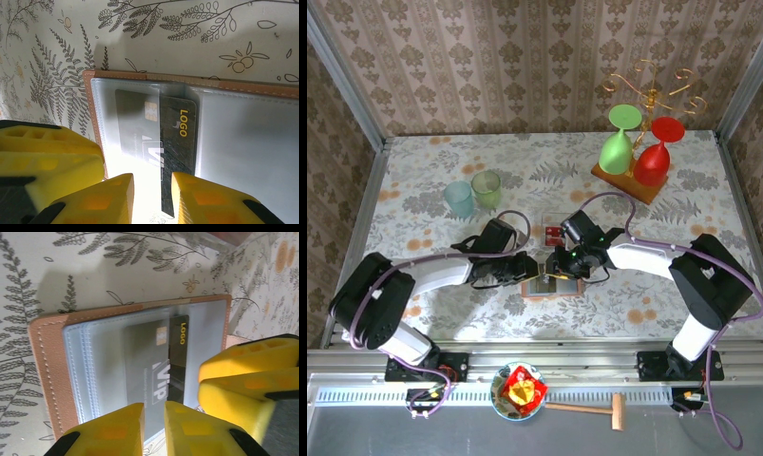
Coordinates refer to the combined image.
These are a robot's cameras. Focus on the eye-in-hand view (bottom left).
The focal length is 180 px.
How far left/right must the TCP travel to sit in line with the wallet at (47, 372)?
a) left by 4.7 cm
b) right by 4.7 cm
a
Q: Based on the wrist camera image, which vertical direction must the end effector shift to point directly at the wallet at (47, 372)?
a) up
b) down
a
